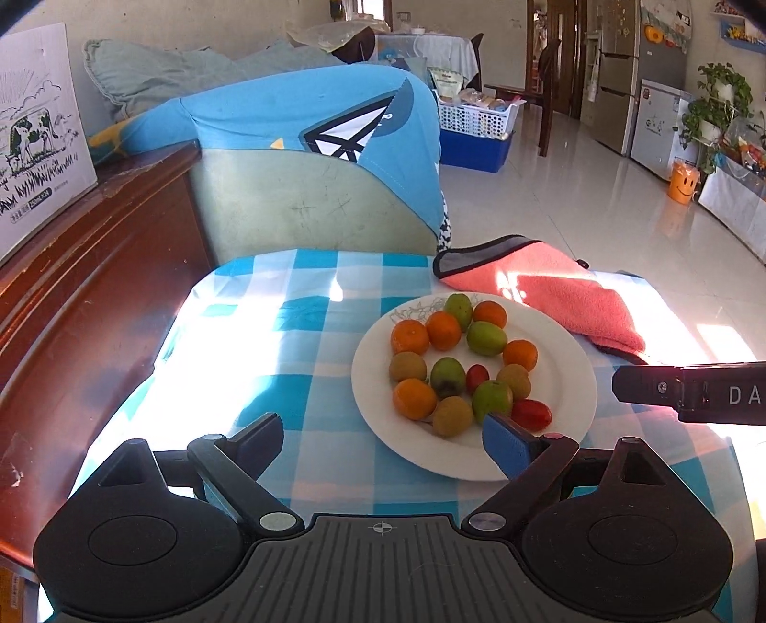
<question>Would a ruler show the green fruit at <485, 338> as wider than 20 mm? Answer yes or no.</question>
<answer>Yes.</answer>
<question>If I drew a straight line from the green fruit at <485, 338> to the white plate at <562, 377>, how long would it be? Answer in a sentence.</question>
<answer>The distance from the green fruit at <485, 338> to the white plate at <562, 377> is 76 mm.</answer>
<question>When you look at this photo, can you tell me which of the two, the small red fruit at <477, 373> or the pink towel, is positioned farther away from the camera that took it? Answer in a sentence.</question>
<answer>Of the small red fruit at <477, 373> and the pink towel, the camera is farther from the pink towel.</answer>
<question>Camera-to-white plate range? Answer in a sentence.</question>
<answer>In camera coordinates, the white plate has a depth of 273 mm.</answer>
